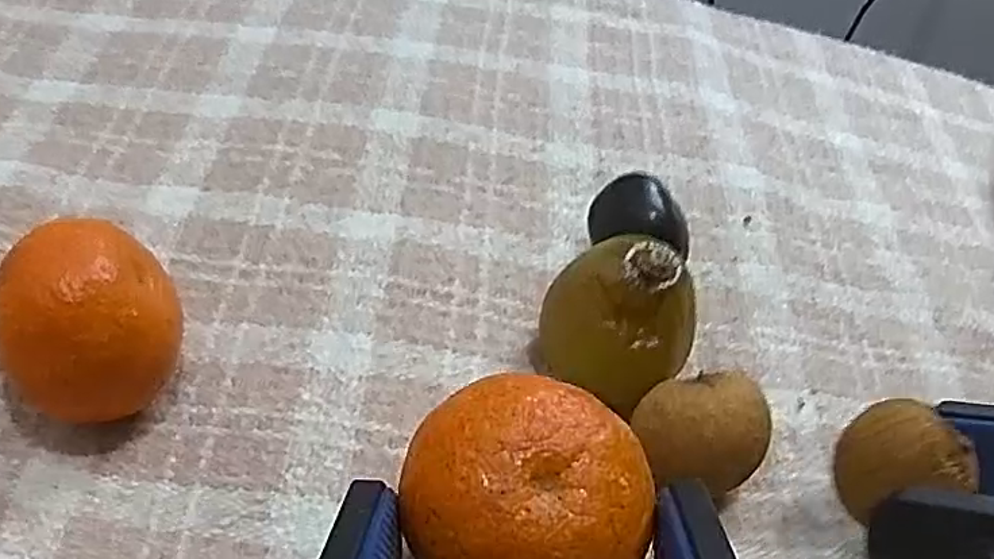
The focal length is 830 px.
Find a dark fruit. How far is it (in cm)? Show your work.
Position in the image: (630, 205)
Opposite edges: (592, 202), (685, 218)
Apparent span = sqrt((685 - 592)**2 + (218 - 202)**2) = 94 px
Actual span ~ 2.2 cm
Distance = focal length * actual span / apparent span = 830 * 2.2 / 94 = 19.4 cm
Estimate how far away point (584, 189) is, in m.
0.213
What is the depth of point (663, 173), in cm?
22.4
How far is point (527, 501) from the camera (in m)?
0.109
